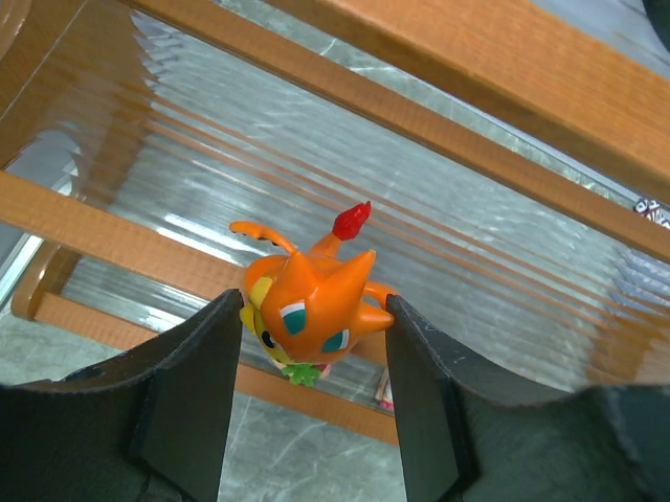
Is the orange creature seen at (314,298) located more distant from the camera compared to the point at (607,161)? Write 1 for yes and 0 for no. Answer: 1
Is the point at (158,121) located more distant from the camera compared to the point at (54,277)? Write 1 for yes and 0 for no. Answer: 1
Is the point at (519,345) located more distant from the camera compared to the point at (161,433)? Write 1 for yes and 0 for no. Answer: 1
